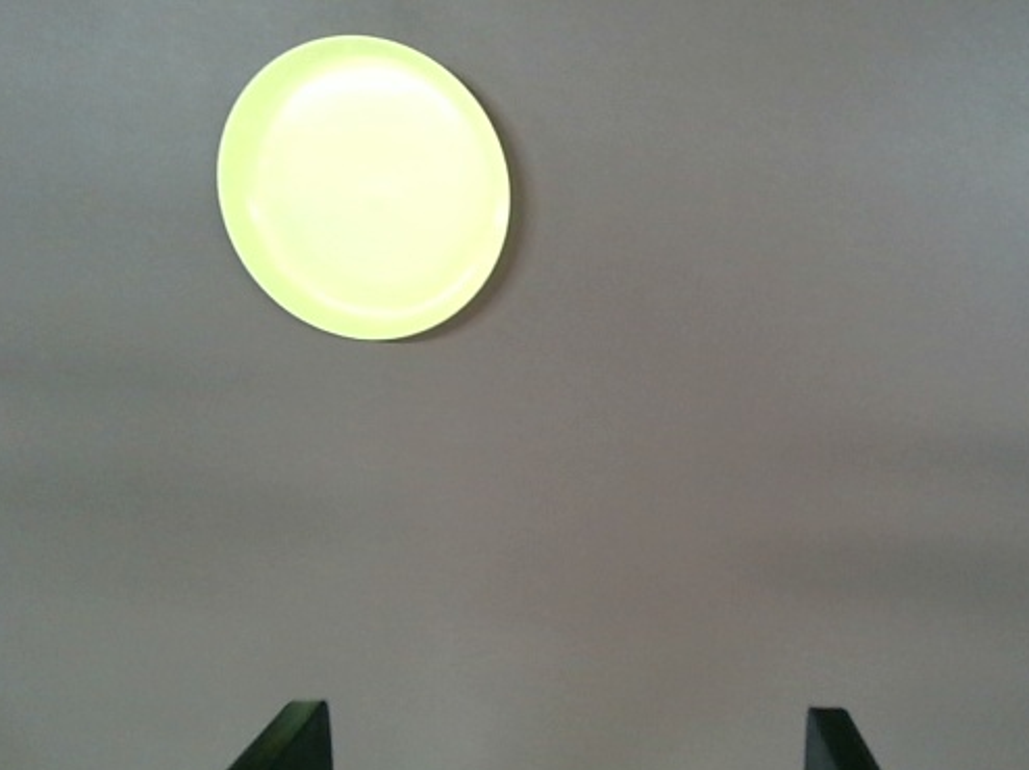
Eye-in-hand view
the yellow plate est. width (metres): 0.185
